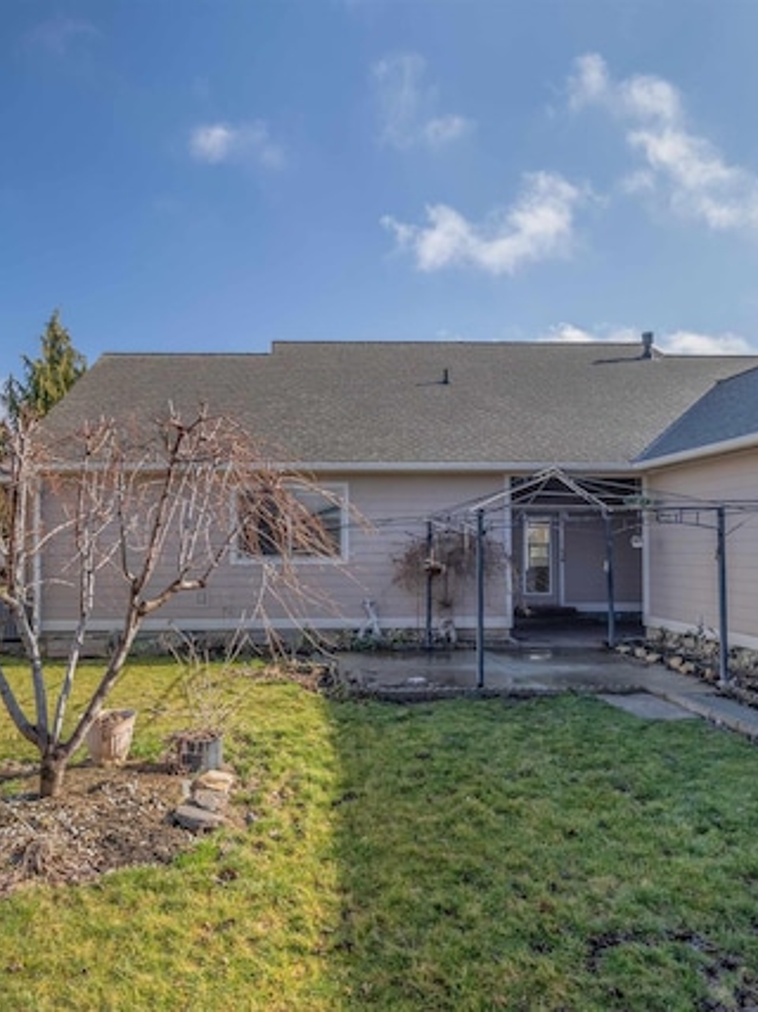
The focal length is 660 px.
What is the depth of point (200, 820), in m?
4.129
